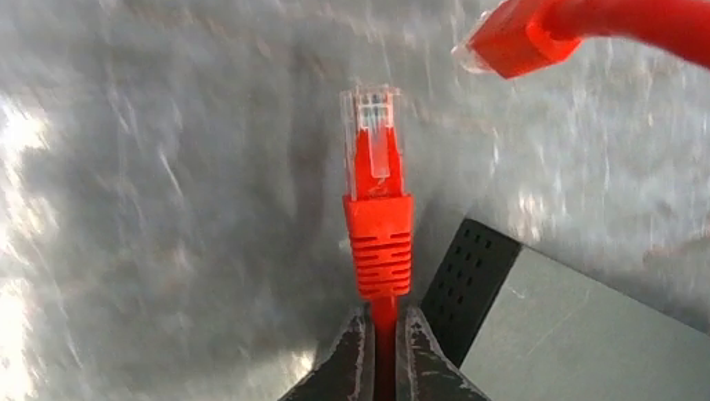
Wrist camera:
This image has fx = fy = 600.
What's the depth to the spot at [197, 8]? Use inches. About 4.7 inches
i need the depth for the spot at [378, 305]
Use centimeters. About 12.5 centimeters
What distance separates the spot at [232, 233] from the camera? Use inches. About 5.2 inches
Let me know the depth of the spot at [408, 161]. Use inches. About 5.6 inches
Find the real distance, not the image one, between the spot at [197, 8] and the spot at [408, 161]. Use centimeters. About 5.6 centimeters
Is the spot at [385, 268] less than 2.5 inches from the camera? No
